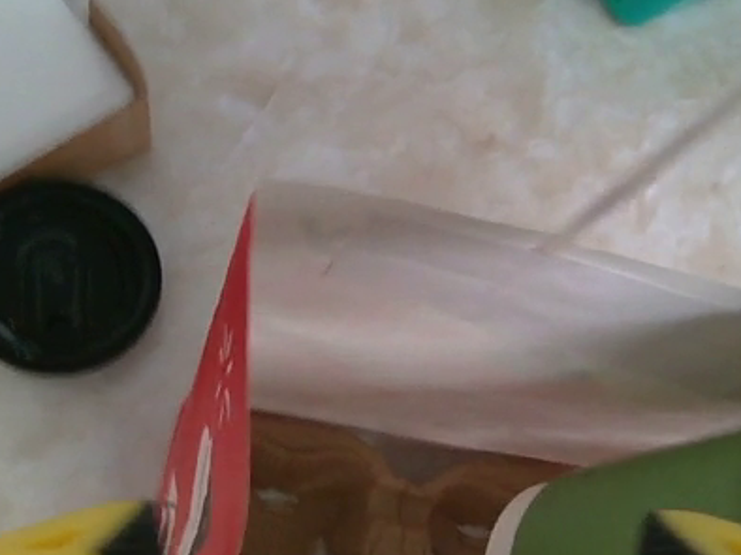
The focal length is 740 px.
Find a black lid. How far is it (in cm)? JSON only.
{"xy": [55, 262], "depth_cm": 34.9}
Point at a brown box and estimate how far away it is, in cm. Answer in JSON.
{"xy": [117, 136], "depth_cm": 36.7}
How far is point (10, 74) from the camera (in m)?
0.355
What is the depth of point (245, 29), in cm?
44.2
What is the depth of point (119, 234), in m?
0.357
